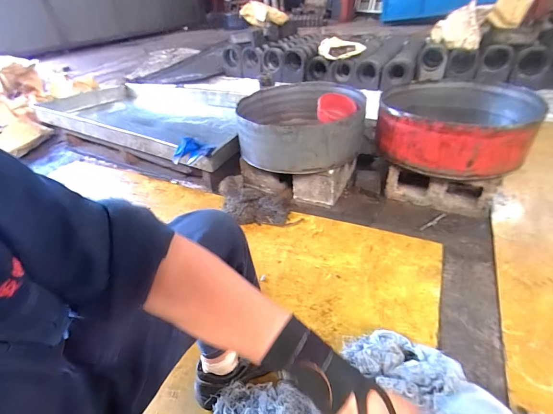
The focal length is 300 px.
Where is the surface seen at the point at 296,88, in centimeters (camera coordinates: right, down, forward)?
(10.1, -58.8, 150.1)

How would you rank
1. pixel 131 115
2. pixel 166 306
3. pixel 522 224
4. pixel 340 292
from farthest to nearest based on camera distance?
pixel 131 115
pixel 522 224
pixel 340 292
pixel 166 306

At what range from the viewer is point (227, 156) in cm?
149.3

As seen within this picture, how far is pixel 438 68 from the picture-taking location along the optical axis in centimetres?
235.3

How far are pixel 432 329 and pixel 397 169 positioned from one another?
0.609m

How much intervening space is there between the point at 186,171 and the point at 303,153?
0.636 metres

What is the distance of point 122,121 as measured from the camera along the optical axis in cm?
203.1

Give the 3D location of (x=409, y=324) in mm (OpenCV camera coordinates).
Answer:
(366, 323, 831)

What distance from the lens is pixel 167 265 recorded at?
0.288m

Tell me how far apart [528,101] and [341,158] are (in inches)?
31.28

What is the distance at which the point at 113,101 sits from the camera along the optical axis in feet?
7.680

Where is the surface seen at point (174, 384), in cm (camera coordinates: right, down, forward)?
(-25.5, 44.4, 75.6)

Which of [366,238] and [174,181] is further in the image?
[174,181]

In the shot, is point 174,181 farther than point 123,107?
No

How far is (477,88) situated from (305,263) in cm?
100.8

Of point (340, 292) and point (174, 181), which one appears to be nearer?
point (340, 292)

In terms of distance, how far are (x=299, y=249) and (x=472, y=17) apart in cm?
226.7

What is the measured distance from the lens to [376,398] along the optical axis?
269 mm

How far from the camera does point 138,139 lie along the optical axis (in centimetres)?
152.5

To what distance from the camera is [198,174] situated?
147.6 cm

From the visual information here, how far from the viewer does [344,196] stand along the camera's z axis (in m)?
1.323

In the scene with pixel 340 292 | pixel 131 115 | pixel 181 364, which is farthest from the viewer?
pixel 131 115

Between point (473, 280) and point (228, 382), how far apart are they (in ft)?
2.562
